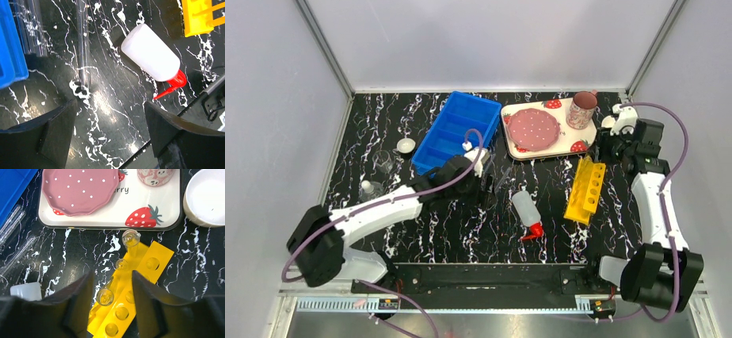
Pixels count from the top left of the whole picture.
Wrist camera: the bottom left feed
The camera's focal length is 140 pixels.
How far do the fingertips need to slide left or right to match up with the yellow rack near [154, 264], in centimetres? 6.9 centimetres to the right or so.
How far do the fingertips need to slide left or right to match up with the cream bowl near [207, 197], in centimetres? 21.2 centimetres to the right or so.
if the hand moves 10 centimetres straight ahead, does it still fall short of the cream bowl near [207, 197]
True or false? true
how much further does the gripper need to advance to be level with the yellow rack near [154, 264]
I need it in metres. Still 0.052 metres.
